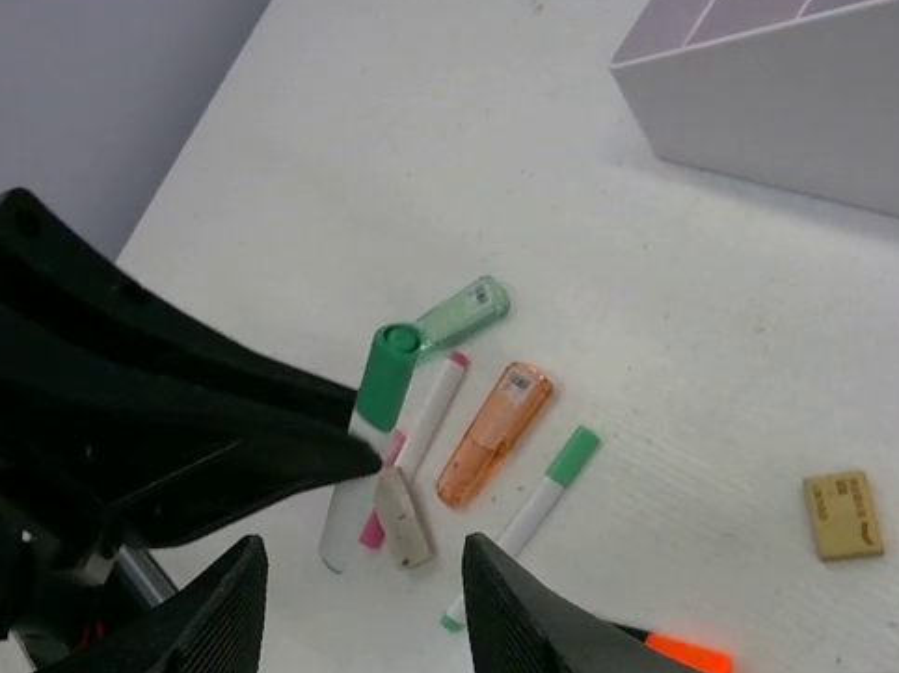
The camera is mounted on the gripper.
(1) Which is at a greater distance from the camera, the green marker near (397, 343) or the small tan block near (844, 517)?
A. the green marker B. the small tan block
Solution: B
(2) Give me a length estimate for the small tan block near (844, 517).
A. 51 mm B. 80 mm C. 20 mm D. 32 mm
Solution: D
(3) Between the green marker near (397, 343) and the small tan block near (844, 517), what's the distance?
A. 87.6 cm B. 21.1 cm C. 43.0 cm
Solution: B
